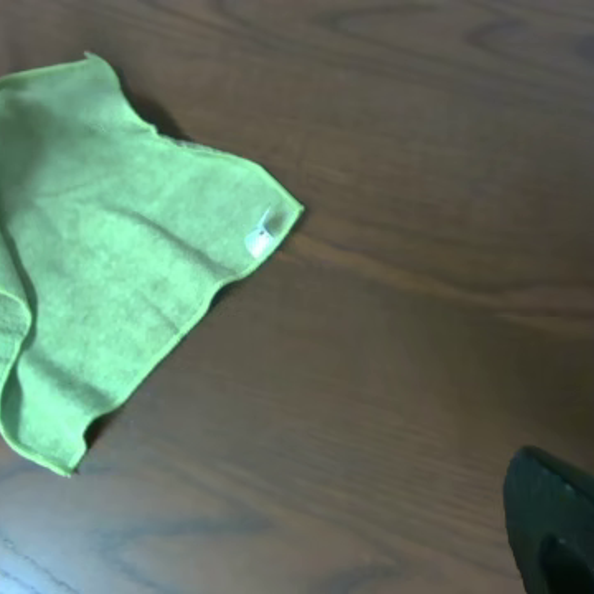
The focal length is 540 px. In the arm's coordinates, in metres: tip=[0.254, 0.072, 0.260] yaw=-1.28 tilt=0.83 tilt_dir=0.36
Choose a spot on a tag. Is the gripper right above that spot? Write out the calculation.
Tag: at (259, 235)
Where the gripper would land: (268, 513)
Gap right in the picture ≈ -0.003 m
Gap up in the picture ≈ 0.198 m
Picture right, in the arm's axes = (cos(yaw), sin(yaw)) = (cos(-1.28), sin(-1.28)) = (0.287, -0.958)
Picture up, in the arm's axes = (-sin(yaw), cos(yaw)) = (0.958, 0.287)
Move = gap right · picture right + gap up · picture up = -0.003 · (0.287, -0.958) + 0.198 · (0.958, 0.287) = (0.189, 0.060) m
Goal = tip + move = (0.254, 0.072) + (0.189, 0.060) = (0.443, 0.132) m
Distance to move = √(0.189² + 0.060²) = 0.198 m
Lined up (within 0.02 m)? 0.198 ≥ 0.02, so no
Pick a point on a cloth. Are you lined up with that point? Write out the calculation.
Cloth: at (80, 263)
Where the gripper would land: (268, 513)
Gap right in the picture ≈ -0.143 m
Gap up in the picture ≈ 0.178 m
Picture right, in the arm's axes = (cos(yaw), sin(yaw)) = (cos(-1.28), sin(-1.28)) = (0.287, -0.958)
Picture up, in the arm's axes = (-sin(yaw), cos(yaw)) = (0.958, 0.287)
Move = gap right · picture right + gap up · picture up = -0.143 · (0.287, -0.958) + 0.178 · (0.958, 0.287) = (0.129, 0.188) m
Goal = tip + move = (0.254, 0.072) + (0.129, 0.188) = (0.383, 0.260) m
Distance to move = √(0.129² + 0.188²) = 0.228 m
Lined up (within 0.02 m)? 0.228 ≥ 0.02, so no
